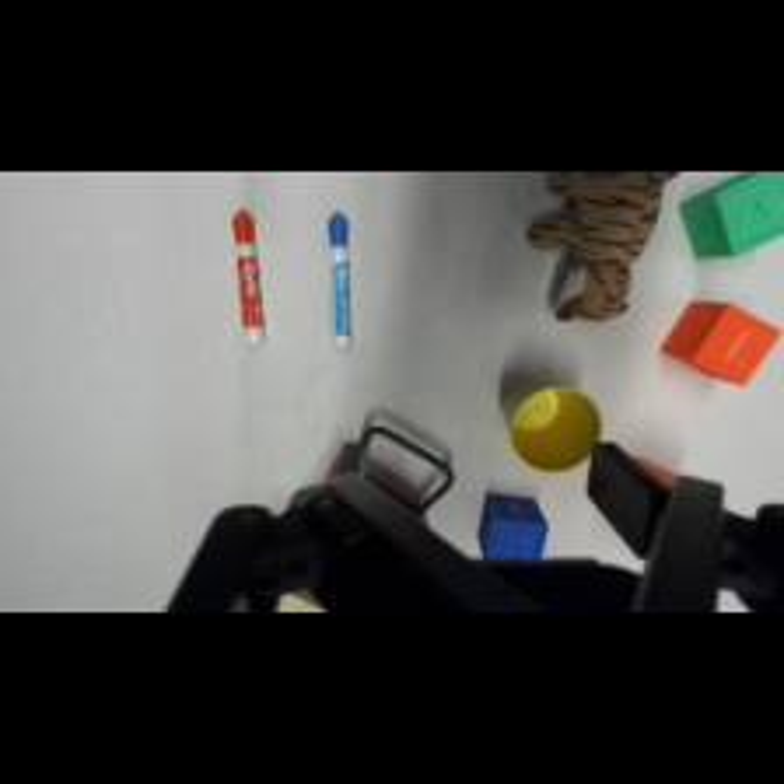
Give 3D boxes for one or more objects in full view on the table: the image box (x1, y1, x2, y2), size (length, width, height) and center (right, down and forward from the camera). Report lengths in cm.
tiger plush toy: [528, 172, 679, 322]; [12.1, 8.7, 7.2]; [17.0, -12.6, 37.5] cm
blue marker: [329, 214, 354, 350]; [12.2, 1.9, 1.6]; [-5.0, -10.6, 42.0] cm
red marker: [234, 214, 266, 346]; [12.3, 1.9, 1.6]; [-13.8, -10.9, 42.3] cm
yellow cup: [508, 388, 602, 472]; [7.9, 7.5, 7.1]; [15.0, 2.6, 41.4] cm

